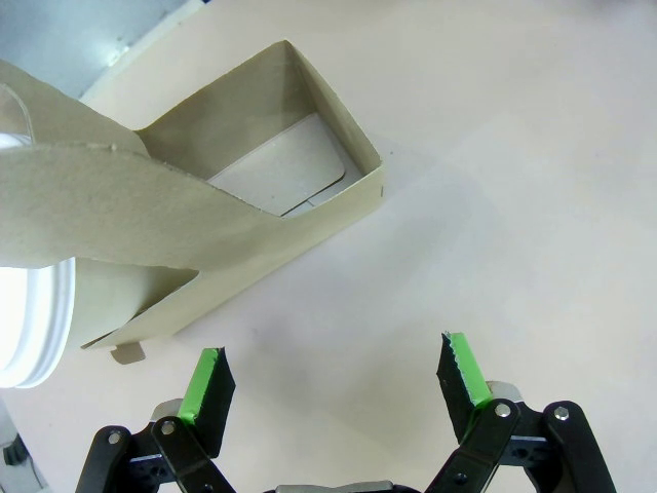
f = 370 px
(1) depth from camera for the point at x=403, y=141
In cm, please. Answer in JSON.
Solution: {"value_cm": 24.0}
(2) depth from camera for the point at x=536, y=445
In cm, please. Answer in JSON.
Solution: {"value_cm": 8.3}
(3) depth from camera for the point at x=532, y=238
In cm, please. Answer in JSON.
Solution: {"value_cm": 22.3}
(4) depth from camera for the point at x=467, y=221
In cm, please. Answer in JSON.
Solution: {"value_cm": 23.0}
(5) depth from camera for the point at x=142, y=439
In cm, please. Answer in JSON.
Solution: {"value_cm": 9.1}
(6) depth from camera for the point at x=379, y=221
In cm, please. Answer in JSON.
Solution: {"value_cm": 23.8}
